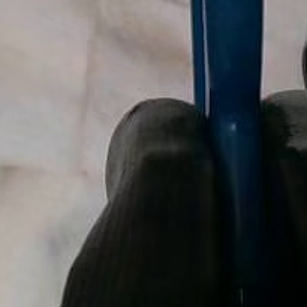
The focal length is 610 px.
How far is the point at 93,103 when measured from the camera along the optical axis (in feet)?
2.15

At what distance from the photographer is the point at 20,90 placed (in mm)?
669

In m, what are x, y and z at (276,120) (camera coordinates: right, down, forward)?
(0.017, -0.005, 0.084)

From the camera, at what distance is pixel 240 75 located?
0.08 m

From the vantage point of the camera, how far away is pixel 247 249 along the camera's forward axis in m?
0.07

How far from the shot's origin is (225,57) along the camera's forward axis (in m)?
0.08

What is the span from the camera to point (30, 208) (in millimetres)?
702

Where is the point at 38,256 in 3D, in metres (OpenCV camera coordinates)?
(-0.130, 0.116, 0.715)

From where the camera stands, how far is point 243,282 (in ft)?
0.24

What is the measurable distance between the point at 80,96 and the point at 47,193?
0.389 ft

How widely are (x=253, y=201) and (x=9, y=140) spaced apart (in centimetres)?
63.5

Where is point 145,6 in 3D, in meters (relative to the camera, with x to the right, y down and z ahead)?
(-0.008, -0.151, 0.617)

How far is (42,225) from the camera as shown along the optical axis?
705mm

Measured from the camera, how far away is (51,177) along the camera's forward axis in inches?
27.06
